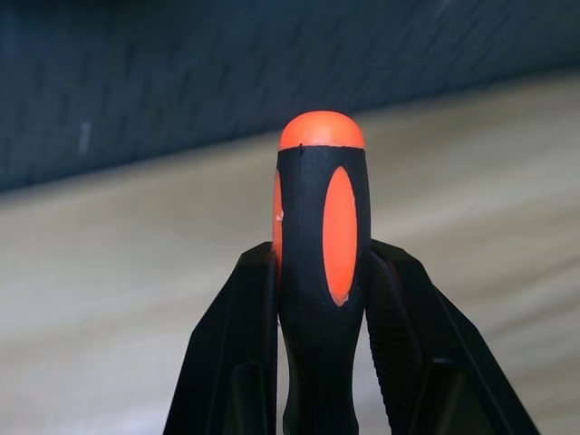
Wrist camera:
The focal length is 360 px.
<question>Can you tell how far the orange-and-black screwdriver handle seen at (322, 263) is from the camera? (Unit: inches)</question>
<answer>3.1in.</answer>
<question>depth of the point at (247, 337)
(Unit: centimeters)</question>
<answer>6.3cm.</answer>
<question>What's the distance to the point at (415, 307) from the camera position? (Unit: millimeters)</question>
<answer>67mm.</answer>
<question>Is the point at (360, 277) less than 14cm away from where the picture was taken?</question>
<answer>Yes.</answer>
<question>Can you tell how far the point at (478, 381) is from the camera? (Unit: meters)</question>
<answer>0.057m.</answer>
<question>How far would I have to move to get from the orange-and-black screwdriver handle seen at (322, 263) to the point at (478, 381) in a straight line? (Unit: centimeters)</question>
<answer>3.6cm.</answer>
